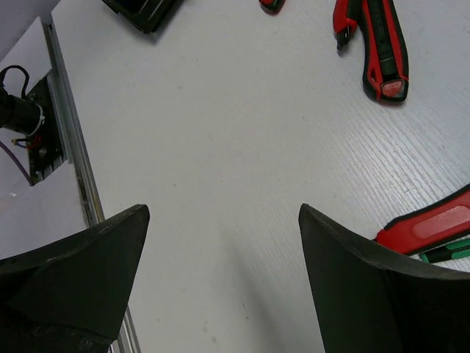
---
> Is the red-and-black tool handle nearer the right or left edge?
right
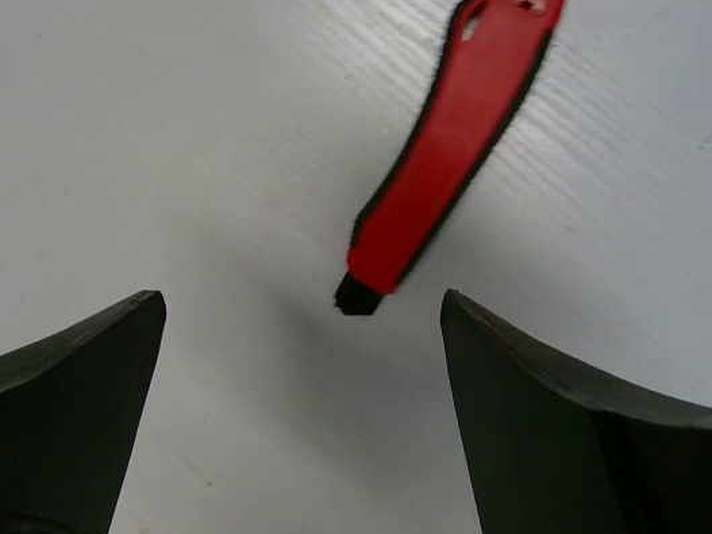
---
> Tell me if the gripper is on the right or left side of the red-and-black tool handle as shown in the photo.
left
